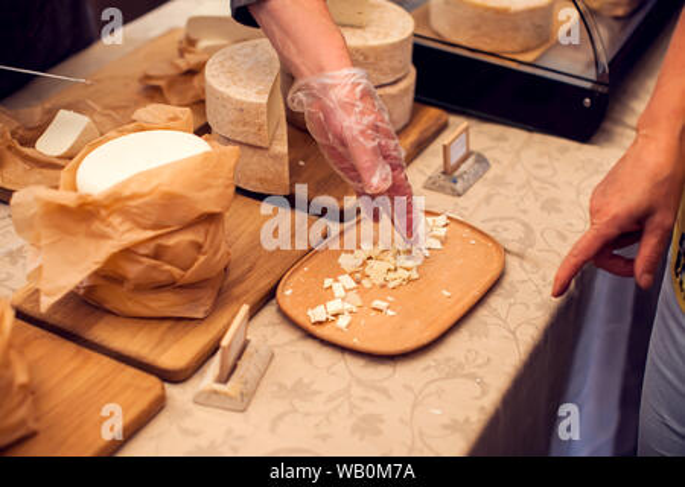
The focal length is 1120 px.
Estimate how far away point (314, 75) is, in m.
1.129
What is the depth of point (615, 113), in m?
1.429
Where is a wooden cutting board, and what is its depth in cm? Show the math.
Position in the image: (174, 334)
Edges: (58, 334), (305, 254)
Size in pixels = sqrt((305 - 58)**2 + (334 - 254)**2) = 260 px
Actual size ~ 24.5 cm
Distance = focal length * actual size / size in pixels = 1120 * 24.5 / 260 = 105.5 cm
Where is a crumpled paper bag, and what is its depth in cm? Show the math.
Position in the image: (136, 230)
Edges: (29, 273), (230, 200)
Size in pixels = sqrt((230 - 29)**2 + (273 - 200)**2) = 214 px
Actual size ~ 19.2 cm
Distance = focal length * actual size / size in pixels = 1120 * 19.2 / 214 = 100.5 cm
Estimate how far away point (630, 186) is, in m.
1.006
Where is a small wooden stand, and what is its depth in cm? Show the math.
Position in the image: (235, 369)
Edges: (221, 408), (248, 306)
Size in pixels = sqrt((248 - 221)**2 + (408 - 306)**2) = 106 px
Actual size ~ 9.5 cm
Distance = focal length * actual size / size in pixels = 1120 * 9.5 / 106 = 100.4 cm
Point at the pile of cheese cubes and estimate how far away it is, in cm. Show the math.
Position in the image: (375, 274)
Edges: (309, 320), (448, 222)
Size in pixels = sqrt((448 - 309)**2 + (320 - 222)**2) = 170 px
Actual size ~ 17.1 cm
Distance = focal length * actual size / size in pixels = 1120 * 17.1 / 170 = 112.7 cm
